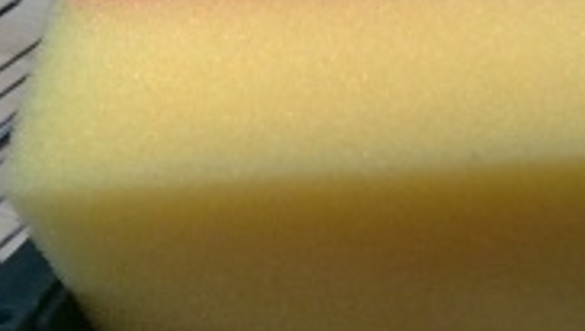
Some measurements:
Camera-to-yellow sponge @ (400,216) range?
It's roughly 55 millimeters from the lens.
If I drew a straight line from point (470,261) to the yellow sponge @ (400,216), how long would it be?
It's about 11 millimeters.
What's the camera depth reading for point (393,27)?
Estimated at 57 millimeters.
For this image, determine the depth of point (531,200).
I'd say 54 millimeters.
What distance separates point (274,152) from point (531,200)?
They're about 21 millimeters apart.
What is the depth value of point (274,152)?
Estimated at 51 millimeters.
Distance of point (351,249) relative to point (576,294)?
That's roughly 26 millimeters.
